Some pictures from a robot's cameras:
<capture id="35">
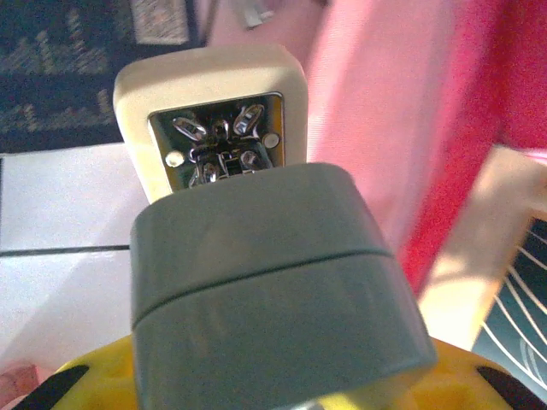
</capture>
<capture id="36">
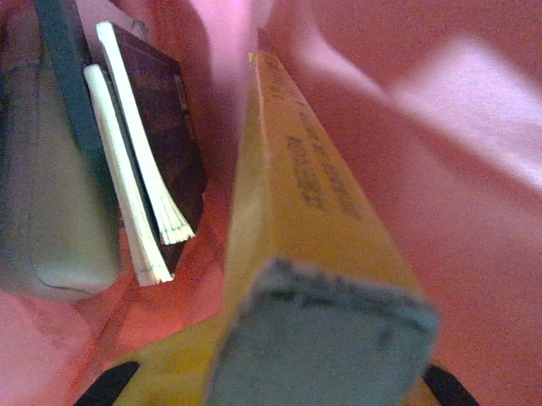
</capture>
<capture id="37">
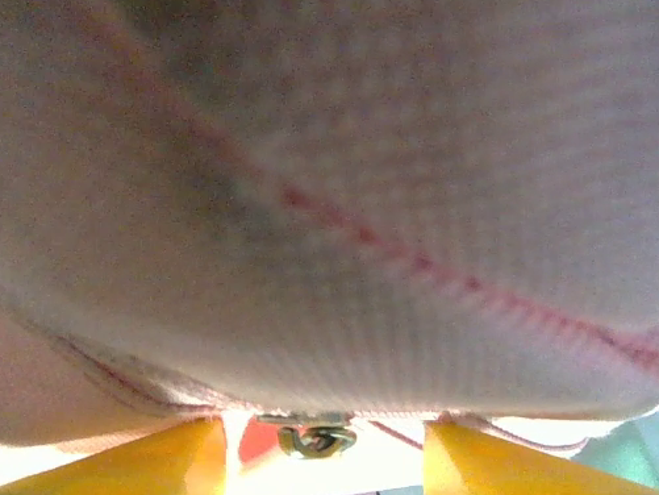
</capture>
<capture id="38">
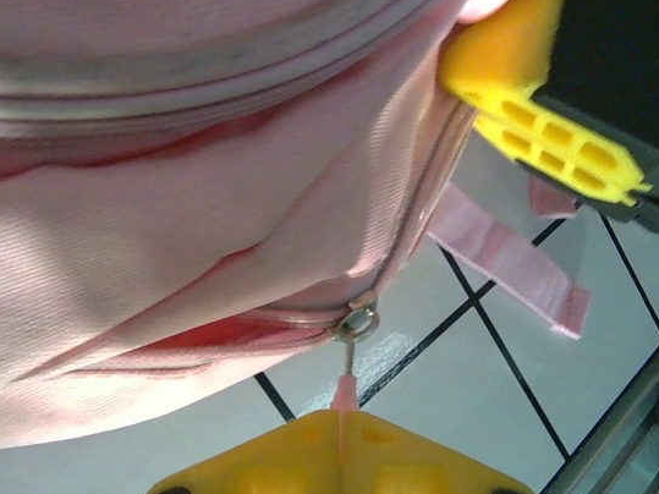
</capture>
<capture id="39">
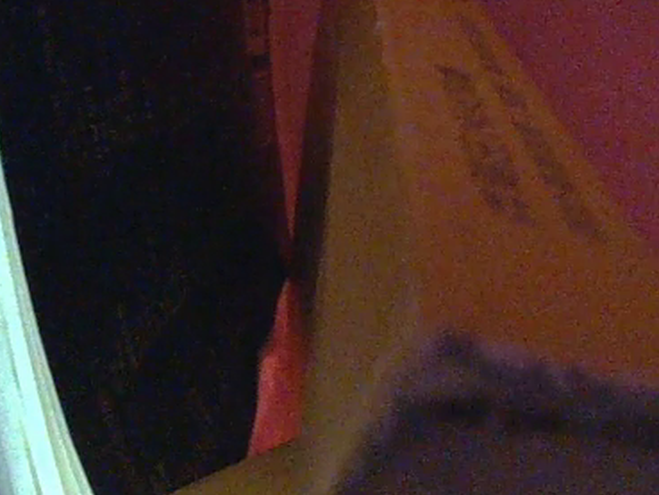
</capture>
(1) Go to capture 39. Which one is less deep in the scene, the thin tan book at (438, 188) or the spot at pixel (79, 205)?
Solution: the thin tan book at (438, 188)
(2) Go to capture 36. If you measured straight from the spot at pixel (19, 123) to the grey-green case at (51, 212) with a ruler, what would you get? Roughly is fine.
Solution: ~5 cm
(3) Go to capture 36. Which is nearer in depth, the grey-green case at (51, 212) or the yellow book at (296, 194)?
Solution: the yellow book
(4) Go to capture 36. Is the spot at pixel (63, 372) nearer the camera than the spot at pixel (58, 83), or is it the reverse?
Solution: the spot at pixel (58, 83)
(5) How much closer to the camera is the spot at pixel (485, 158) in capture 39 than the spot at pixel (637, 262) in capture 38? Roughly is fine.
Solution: 21 cm
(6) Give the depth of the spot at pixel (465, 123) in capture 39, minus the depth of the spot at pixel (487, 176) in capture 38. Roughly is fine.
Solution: -16 cm
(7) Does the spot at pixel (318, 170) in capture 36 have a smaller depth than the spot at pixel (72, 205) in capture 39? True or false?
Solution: true
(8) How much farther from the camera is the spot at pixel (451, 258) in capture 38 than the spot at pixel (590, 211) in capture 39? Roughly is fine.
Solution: 16 cm
